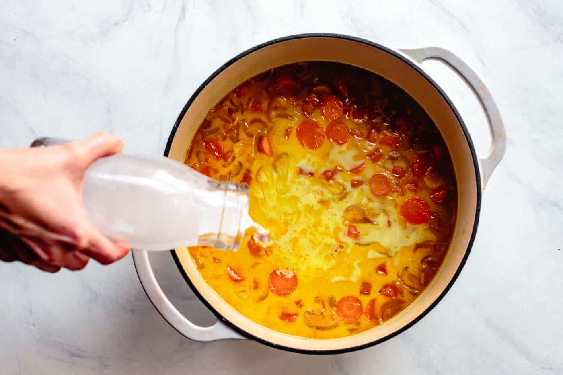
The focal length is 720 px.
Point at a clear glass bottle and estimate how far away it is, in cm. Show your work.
Position in the image: (161, 203)
Edge pixels: (31, 144), (264, 231)
Span in the image = √((264 - 31)² + (231 - 144)²) = 249 px
Real span ≈ 18.2 cm
Depth = focal length × real span / span in the image = 720 × 18.2 / 249 = 52.6 cm
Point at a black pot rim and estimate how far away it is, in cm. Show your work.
Position in the image: (471, 150)
Edge pixels: (325, 32), (343, 352)
Span in the image = √((343 - 325)² + (352 - 32)²) = 321 px
Real span ≈ 26.5 cm
Depth = focal length × real span / span in the image = 720 × 26.5 / 321 = 59.4 cm
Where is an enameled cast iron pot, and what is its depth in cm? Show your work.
Position in the image: (411, 84)
Edge pixels: (175, 326), (462, 62)
Span in the image = √((462 - 175)² + (326 - 62)²) = 390 px
Real span ≈ 34.1 cm
Depth = focal length × real span / span in the image = 720 × 34.1 / 390 = 63.0 cm
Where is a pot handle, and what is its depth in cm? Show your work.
Position in the image: (481, 98)
Edge pixels: (437, 46), (502, 158)
Span in the image = √((502 - 437)² + (158 - 46)²) = 129 px
Real span ≈ 10.9 cm
Depth = focal length × real span / span in the image = 720 × 10.9 / 129 = 60.8 cm
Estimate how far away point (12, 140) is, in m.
0.676
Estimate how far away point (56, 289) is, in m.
0.669
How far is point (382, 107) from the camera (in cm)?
67.1
